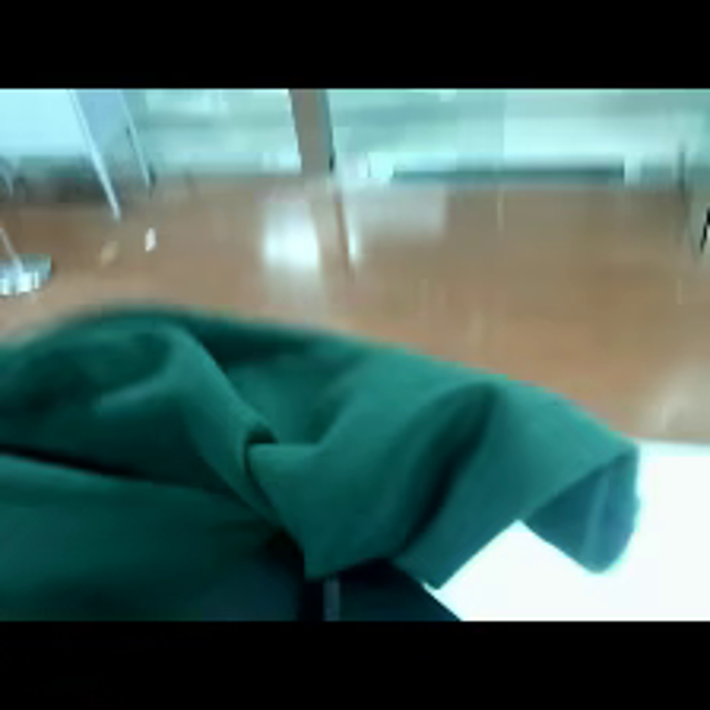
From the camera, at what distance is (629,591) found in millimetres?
698

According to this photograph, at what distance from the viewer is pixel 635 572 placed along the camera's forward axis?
2.333 ft

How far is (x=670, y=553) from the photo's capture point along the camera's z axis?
28.35 inches

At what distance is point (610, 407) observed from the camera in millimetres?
935

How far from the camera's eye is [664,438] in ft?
2.889
